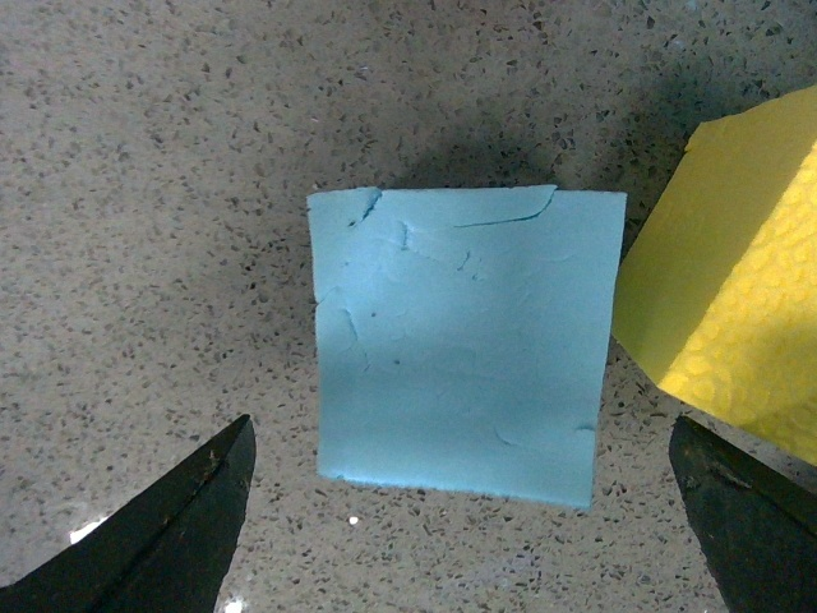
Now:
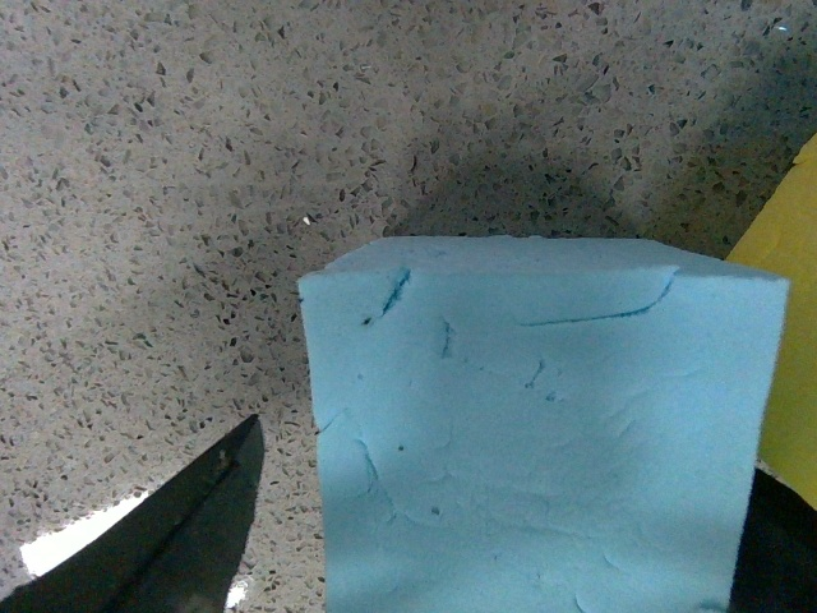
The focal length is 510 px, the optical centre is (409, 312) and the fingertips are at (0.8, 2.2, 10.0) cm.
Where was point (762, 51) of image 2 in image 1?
[664, 59]
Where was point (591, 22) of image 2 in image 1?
[535, 35]
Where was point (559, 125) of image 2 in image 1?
[511, 114]
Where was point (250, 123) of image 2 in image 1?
[273, 110]
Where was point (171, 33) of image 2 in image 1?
[216, 41]
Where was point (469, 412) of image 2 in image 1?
[420, 288]
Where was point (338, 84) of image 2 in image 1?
[343, 81]
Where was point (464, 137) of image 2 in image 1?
[438, 122]
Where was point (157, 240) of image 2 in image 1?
[196, 202]
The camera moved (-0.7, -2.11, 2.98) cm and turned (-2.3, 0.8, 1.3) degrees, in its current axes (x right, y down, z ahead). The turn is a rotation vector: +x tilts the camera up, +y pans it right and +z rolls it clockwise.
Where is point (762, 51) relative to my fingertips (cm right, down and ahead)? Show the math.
In image 1: (664, 59)
Lens distortion: small
With the camera's turn undone = (664, 59) rotated by (2.3, -0.8, -1.3) degrees = (654, 29)
Shift in x = 654 - 762 = -108 px
Pixels from centre = 654 - 409 = 245 px
Depth = (focal length * move right - pixels from centre * move ahead) / shift = (510 * (-0.7) - 245 * 2.98) / (-108) = (-357 - 730.1) / (-108) = -1087.1 / (-108) = 10.1 cm
Right of the camera = (x - centre x) * depth / focal length = (762 - 409) * 10.1 / 510 = 7.0 cm
Down from the camera = (y - centre y) * depth / focal length = (51 - 312) * 10.1 / 510 = -5.2 cm
From the fingertips = (right, down, depth) - fingertips = (7.0, -5.2, 10.1) - (0.8, 2.2, 10.0) = (6.2, -7.4, 0.1) cm
If I closed now, would that point be between the fingertips? no
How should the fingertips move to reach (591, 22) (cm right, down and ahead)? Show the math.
In image 1: (535, 35)
Lens distortion: small
With the camera's turn undone = (535, 35) rotated by (2.3, -0.8, -1.3) degrees = (524, 6)
Shift in x = 524 - 591 = -67 px
Pixels from centre = 524 - 409 = 115 px
Depth = (focal length * move right - pixels from centre * move ahead) / shift = (510 * (-0.7) - 115 * 2.98) / (-67) = (-357 - 342.7) / (-67) = -699.7 / (-67) = 10.4 cm
Right of the camera = (x - centre x) * depth / focal length = (591 - 409) * 10.4 / 510 = 3.7 cm
Down from the camera = (y - centre y) * depth / focal length = (22 - 312) * 10.4 / 510 = -5.9 cm
From the fingertips = (right, down, depth) - fingertips = (3.7, -5.9, 10.4) - (0.8, 2.2, 10.0) = (2.9, -8.1, 0.4) cm
If I closed now, would that point be between the fingertips? no
